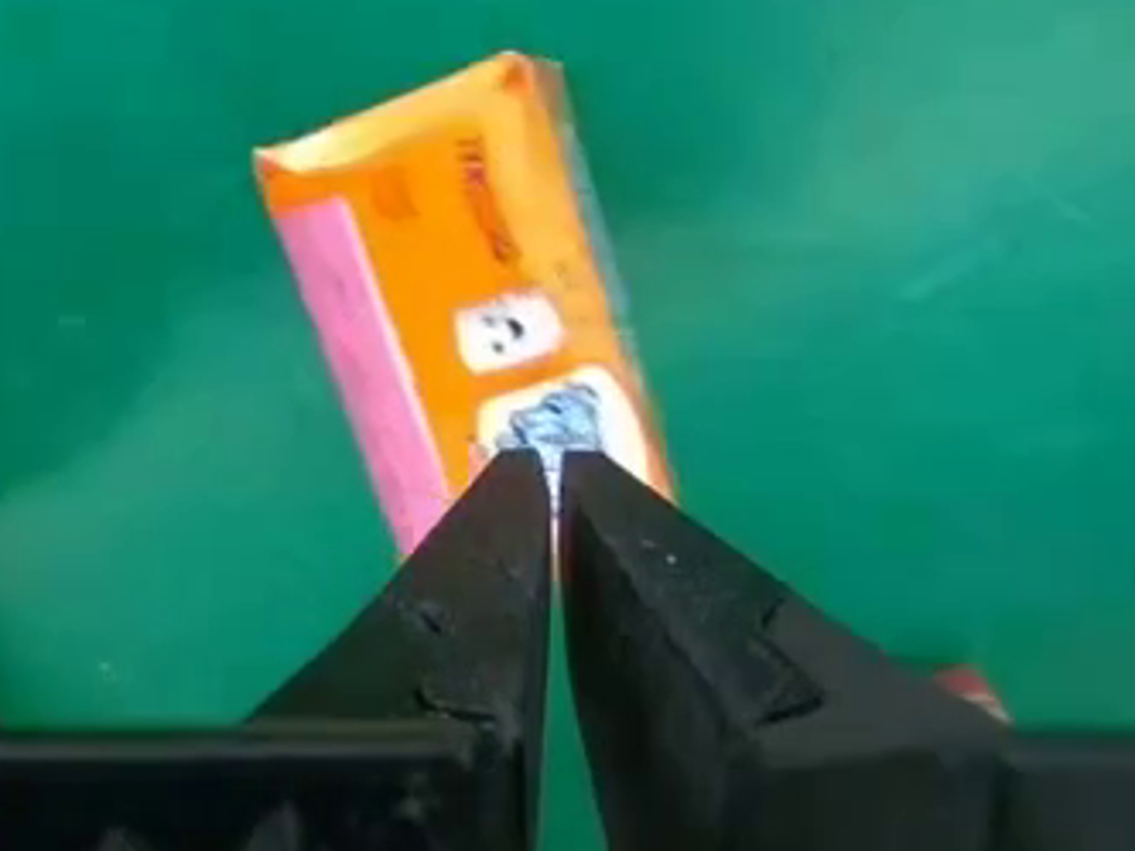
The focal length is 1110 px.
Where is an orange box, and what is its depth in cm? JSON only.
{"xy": [429, 196], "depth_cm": 15.1}
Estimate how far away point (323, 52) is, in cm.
26.6
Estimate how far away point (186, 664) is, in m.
0.30
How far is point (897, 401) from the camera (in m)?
0.28
